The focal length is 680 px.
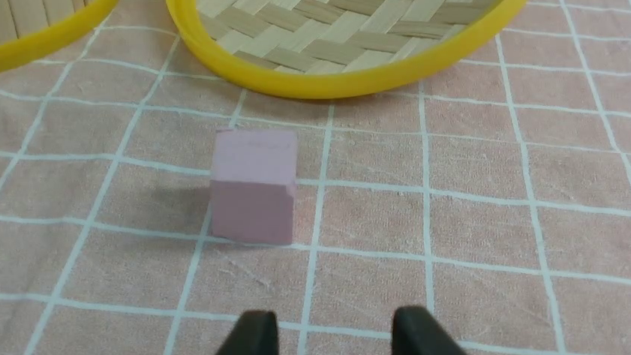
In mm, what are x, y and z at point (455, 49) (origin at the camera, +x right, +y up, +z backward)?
(71, 65, -346)

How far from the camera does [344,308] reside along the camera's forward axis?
0.261m

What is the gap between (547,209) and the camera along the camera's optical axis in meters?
0.307

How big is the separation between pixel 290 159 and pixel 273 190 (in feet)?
0.055

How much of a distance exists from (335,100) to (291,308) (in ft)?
0.451

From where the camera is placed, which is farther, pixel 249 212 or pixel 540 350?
pixel 249 212

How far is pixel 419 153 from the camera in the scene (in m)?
0.331

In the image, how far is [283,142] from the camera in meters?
0.280

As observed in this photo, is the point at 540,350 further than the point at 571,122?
No

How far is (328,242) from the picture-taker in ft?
0.940

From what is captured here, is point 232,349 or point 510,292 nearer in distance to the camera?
point 232,349

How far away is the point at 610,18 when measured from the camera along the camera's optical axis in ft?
1.460

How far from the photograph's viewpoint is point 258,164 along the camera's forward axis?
0.885 feet

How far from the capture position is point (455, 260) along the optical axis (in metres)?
0.281

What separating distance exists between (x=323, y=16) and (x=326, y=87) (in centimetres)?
7.9

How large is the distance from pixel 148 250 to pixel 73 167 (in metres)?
0.065

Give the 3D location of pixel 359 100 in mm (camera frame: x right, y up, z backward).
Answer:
(23, 41, -361)

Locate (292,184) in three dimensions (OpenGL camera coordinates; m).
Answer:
(-0.009, -0.003, -0.266)

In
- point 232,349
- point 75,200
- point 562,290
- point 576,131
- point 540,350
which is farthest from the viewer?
point 576,131

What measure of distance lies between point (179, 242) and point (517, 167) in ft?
0.532

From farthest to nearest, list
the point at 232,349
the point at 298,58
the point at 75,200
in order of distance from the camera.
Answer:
the point at 298,58, the point at 75,200, the point at 232,349

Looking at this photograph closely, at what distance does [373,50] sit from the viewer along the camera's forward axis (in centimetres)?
37.6

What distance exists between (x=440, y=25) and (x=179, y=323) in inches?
8.69
